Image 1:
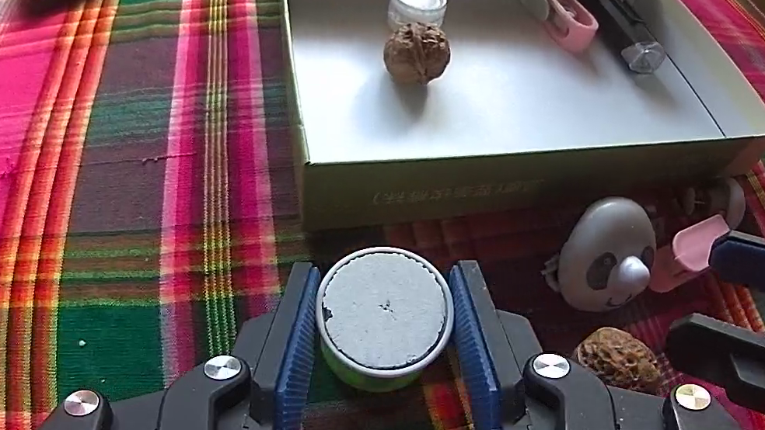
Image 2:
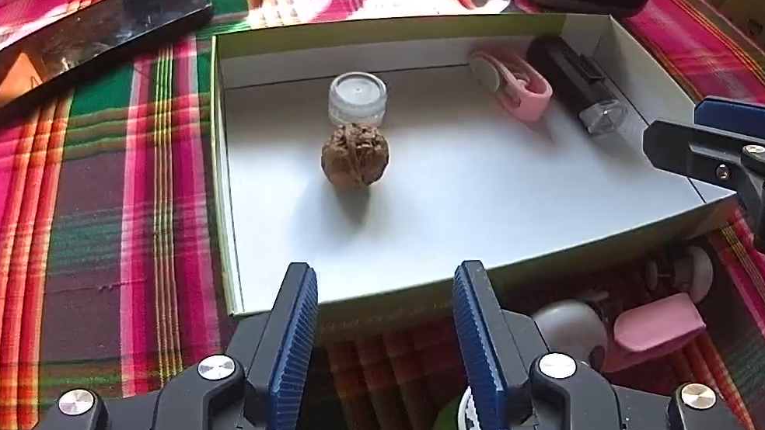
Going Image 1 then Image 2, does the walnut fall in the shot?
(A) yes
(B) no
(A)
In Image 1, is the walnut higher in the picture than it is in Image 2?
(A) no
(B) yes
(B)
